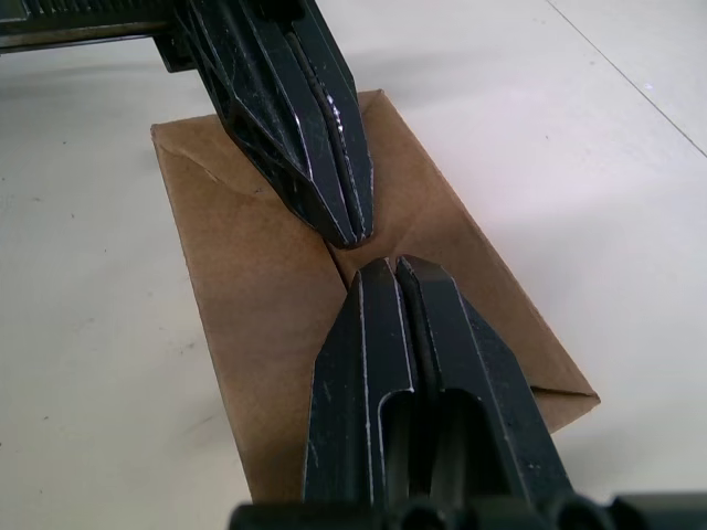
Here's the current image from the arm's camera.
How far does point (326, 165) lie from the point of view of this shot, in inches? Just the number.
4.1

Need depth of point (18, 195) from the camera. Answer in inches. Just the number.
7.0

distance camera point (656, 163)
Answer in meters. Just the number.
0.233

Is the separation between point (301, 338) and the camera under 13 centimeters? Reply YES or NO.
YES

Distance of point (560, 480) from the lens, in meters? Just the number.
0.054

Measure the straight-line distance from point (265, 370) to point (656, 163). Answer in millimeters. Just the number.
245

